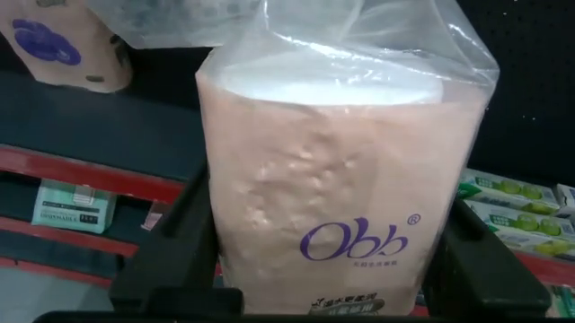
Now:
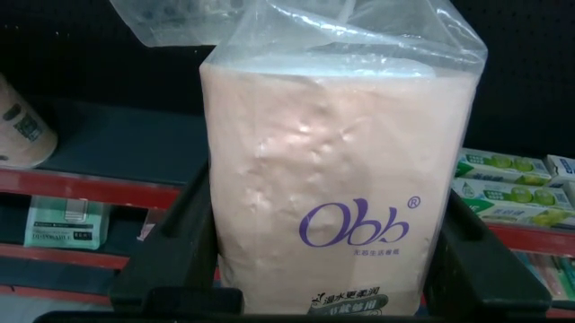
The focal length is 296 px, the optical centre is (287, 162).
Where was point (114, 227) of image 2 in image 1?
[119, 213]
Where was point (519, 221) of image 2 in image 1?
[523, 248]
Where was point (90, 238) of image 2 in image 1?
[95, 222]
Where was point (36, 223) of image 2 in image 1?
[44, 203]
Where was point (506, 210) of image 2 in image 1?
[510, 236]
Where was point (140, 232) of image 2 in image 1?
[144, 221]
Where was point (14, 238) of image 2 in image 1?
[23, 215]
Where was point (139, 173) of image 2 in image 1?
[150, 167]
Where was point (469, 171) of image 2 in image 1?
[476, 194]
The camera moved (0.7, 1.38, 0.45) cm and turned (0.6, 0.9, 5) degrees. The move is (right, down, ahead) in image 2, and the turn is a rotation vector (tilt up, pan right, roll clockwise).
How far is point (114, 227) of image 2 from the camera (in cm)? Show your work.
In image 1: (119, 213)
Lens distortion: small
Corrected for the turn = (119, 213) rotated by (-0.6, -0.9, -5) degrees = (118, 231)
Disparity in x = 118 - 114 = 4 px, too small to triangulate
Depth by eye: about 81.0 cm
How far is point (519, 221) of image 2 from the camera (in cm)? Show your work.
In image 1: (523, 248)
Lens distortion: small
Corrected for the turn = (523, 248) rotated by (-0.6, -0.9, -5) degrees = (523, 230)
Disparity in y = 230 - 221 = 9 px, too small to triangulate
Depth by eye: about 42.1 cm
